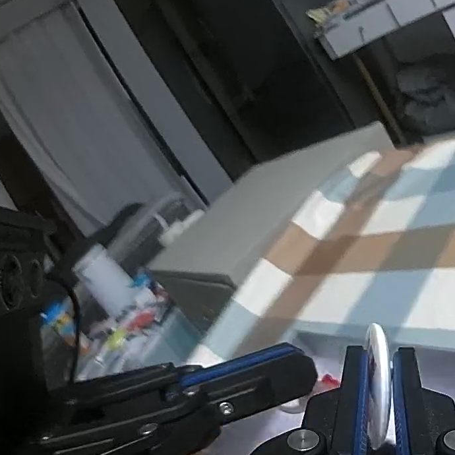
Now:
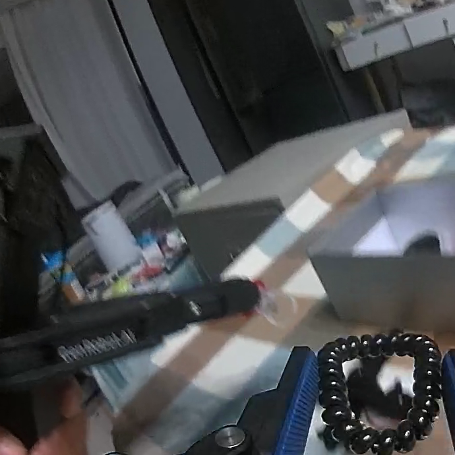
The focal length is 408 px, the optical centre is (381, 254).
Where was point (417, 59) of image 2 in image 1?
[409, 36]
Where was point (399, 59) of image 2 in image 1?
[389, 39]
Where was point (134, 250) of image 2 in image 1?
[130, 293]
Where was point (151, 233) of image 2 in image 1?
[146, 272]
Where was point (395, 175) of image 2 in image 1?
[364, 226]
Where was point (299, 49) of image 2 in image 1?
[282, 44]
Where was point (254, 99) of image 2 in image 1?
[245, 100]
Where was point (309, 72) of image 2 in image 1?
[296, 67]
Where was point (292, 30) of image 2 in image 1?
[271, 26]
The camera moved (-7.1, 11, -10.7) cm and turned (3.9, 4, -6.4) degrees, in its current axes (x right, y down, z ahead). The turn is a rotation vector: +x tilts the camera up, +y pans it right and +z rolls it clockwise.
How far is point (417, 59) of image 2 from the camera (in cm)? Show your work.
Match in image 1: (409, 36)
Lens distortion: too large to triangulate
Depth ≈ 212.9 cm
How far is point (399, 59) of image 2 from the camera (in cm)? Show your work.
Match in image 1: (389, 39)
Lens distortion: too large to triangulate
Depth ≈ 218.6 cm
